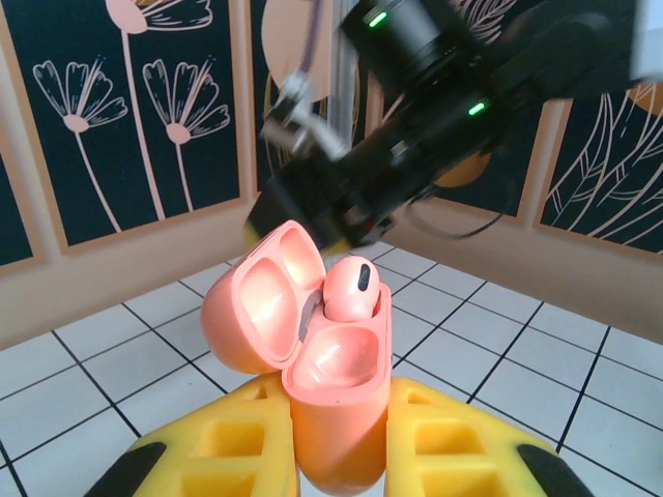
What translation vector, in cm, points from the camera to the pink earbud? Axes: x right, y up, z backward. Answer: [0.5, -1.0, -10.6]
